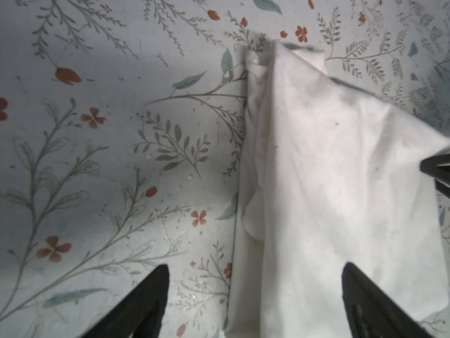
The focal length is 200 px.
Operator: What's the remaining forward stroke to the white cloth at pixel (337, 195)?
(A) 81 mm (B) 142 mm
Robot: A
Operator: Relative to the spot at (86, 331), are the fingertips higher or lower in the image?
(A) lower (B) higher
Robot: B
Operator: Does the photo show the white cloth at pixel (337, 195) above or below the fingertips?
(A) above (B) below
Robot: A
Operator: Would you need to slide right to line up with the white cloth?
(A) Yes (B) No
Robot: A
